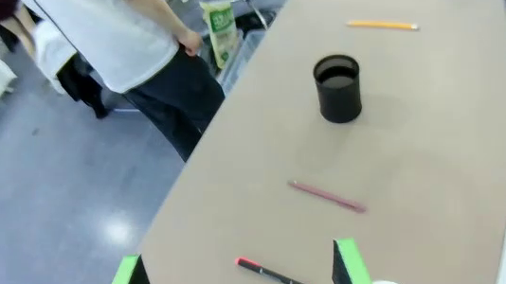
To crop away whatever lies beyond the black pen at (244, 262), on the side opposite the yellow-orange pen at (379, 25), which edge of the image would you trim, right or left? Left.
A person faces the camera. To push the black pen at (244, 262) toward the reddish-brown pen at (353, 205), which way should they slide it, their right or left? Left.
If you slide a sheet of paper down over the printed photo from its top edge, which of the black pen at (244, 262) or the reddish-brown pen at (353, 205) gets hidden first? The reddish-brown pen.
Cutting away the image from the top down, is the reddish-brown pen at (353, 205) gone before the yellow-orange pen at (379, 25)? No.
